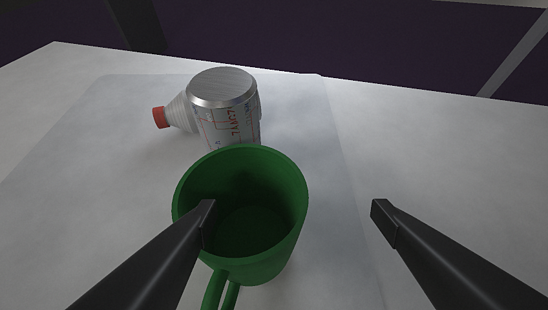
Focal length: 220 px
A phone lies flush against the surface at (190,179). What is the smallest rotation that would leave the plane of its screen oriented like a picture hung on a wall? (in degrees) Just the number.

2

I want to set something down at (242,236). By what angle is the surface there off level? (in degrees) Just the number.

0

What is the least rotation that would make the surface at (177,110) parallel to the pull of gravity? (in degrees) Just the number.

40

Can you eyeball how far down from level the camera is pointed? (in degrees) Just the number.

50

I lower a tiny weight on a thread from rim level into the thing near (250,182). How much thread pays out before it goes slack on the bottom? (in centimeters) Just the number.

9

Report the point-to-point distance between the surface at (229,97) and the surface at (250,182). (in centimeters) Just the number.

8

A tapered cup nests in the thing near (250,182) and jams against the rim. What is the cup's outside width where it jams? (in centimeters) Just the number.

9

